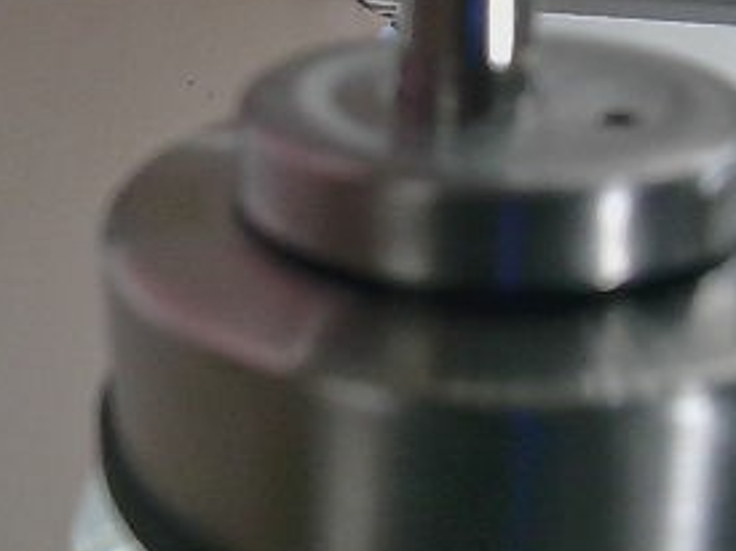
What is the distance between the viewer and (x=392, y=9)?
0.649 m

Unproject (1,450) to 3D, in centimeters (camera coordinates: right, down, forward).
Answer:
(-10.8, 5.1, 36.5)

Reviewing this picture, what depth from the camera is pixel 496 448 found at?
0.209 metres

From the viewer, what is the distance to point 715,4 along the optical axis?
584 millimetres

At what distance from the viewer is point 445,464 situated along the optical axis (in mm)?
210

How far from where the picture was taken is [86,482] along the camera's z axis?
16.69 inches

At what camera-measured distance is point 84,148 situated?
1.270ft

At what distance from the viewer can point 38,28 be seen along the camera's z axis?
1.149 ft

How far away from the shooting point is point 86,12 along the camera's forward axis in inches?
14.82

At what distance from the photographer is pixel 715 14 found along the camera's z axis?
0.585 m
